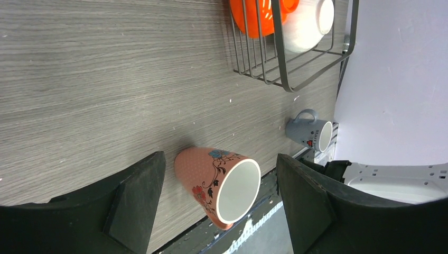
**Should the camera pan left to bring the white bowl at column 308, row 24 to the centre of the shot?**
no

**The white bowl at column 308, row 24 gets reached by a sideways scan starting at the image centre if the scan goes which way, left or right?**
right

